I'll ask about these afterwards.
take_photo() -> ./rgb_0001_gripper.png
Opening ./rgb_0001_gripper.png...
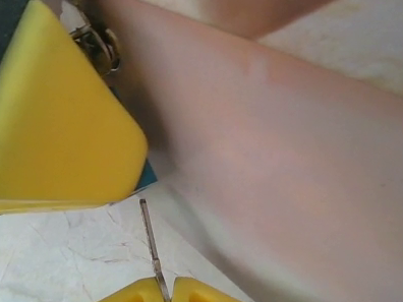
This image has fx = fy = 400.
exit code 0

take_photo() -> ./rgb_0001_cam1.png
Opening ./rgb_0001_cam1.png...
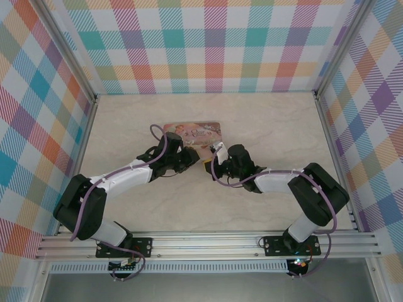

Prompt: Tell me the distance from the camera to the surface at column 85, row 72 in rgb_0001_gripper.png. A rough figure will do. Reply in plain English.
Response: The surface at column 85, row 72 in rgb_0001_gripper.png is at a depth of 70 millimetres.

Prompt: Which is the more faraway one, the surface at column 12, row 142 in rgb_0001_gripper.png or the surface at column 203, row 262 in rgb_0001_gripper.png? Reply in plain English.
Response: Of the surface at column 12, row 142 in rgb_0001_gripper.png and the surface at column 203, row 262 in rgb_0001_gripper.png, the one sitting further away is the surface at column 203, row 262 in rgb_0001_gripper.png.

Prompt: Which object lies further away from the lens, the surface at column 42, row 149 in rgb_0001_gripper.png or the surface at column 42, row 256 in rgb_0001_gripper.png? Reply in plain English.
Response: Looking at the surface at column 42, row 149 in rgb_0001_gripper.png and the surface at column 42, row 256 in rgb_0001_gripper.png, the one further back is the surface at column 42, row 256 in rgb_0001_gripper.png.

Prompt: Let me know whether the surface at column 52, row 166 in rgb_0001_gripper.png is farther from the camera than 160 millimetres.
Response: nope

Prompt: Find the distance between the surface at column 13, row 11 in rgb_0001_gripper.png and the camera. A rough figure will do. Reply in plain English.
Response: Relative to the camera, the surface at column 13, row 11 in rgb_0001_gripper.png sits at a depth of 62 millimetres.

